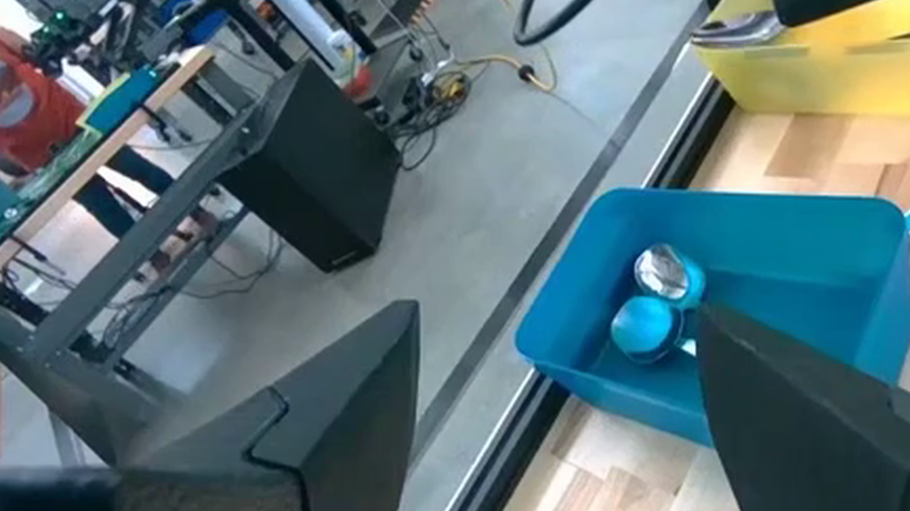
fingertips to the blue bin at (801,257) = 0.301 m
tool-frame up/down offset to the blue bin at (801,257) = down: 0.094 m
